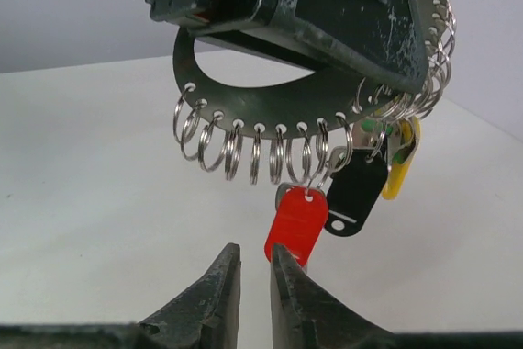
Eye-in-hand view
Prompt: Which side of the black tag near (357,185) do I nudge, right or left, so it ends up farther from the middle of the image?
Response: Left

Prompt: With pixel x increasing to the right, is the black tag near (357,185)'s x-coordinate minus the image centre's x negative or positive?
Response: Positive

